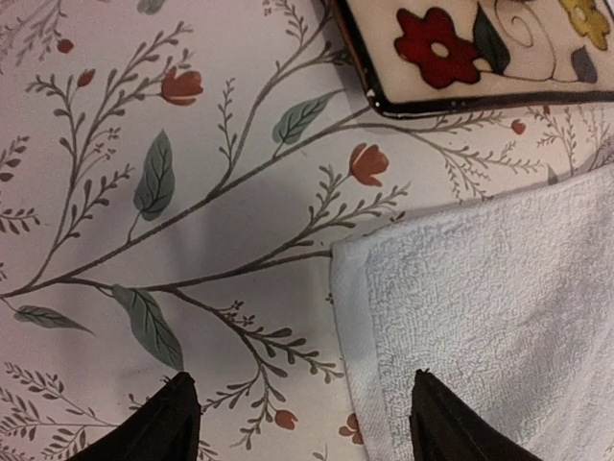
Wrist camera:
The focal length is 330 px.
> is pixel x=140, y=293 more distant from the lens than pixel x=565, y=115
Return a boolean.
False
> Can you tell how far pixel x=153, y=200 is from the camera?
Approximately 10.5 cm.
> Where along the depth axis is pixel x=337, y=126, counting from the camera?
Approximately 11.4 cm.
